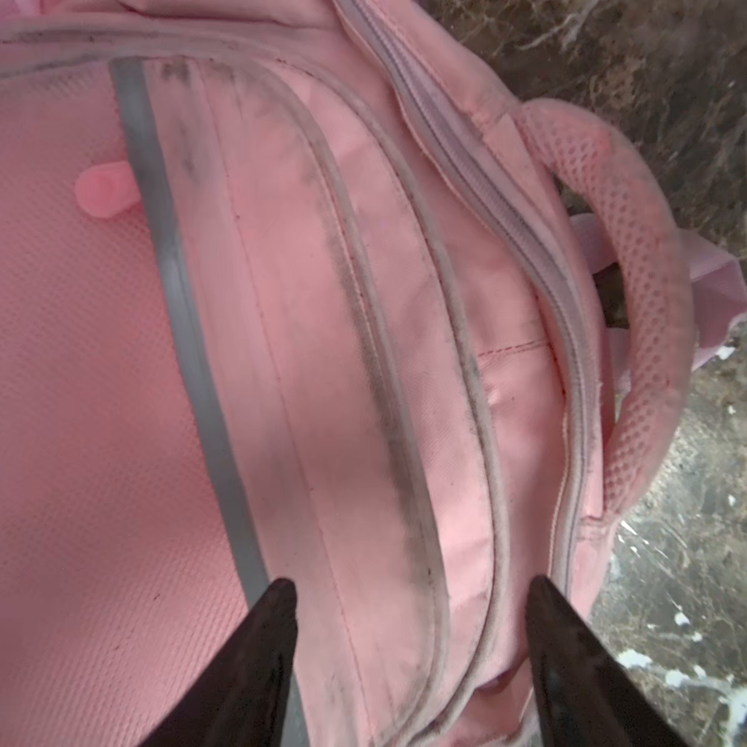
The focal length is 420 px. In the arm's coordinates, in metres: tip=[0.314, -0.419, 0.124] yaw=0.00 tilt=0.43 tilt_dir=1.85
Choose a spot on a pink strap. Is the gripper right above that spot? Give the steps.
Pink strap: pixel (578, 146)
Going straight down, the gripper lands at: (416, 541)
Offset right in the image: about 0.048 m
Offset up in the image: about 0.110 m
Image right, in the arm's axes = (cos(yaw), sin(yaw)) = (cos(0.00), sin(0.00)) = (1.000, 0.000)
Image up, in the arm's axes = (-sin(yaw), cos(yaw)) = (0.000, 1.000)
Move = offset right * image right + offset up * image up = 0.048 * (1.000, 0.000) + 0.110 * (0.000, 1.000) = (0.048, 0.110) m
Goal = tip + move = (0.314, -0.419) + (0.048, 0.110) = (0.362, -0.309) m
Distance to move = sqrt(0.048^2 + 0.110^2) = 0.120 m
Lined up (within 0.02 m)? 0.120 >= 0.02, so no
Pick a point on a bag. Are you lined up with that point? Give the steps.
Bag: pixel (221, 343)
Going straight down, the gripper lands at: (416, 541)
Offset right in the image: about -0.057 m
Offset up in the image: about 0.054 m
Image right, in the arm's axes = (cos(yaw), sin(yaw)) = (cos(0.00), sin(0.00)) = (1.000, 0.000)
Image up, in the arm's axes = (-sin(yaw), cos(yaw)) = (0.000, 1.000)
Move = offset right * image right + offset up * image up = -0.057 * (1.000, 0.000) + 0.054 * (0.000, 1.000) = (-0.057, 0.054) m
Goal = tip + move = (0.314, -0.419) + (-0.057, 0.054) = (0.257, -0.365) m
Distance to move = sqrt((-0.057)^2 + 0.054^2) = 0.079 m
Lined up (within 0.02 m)? 0.079 >= 0.02, so no
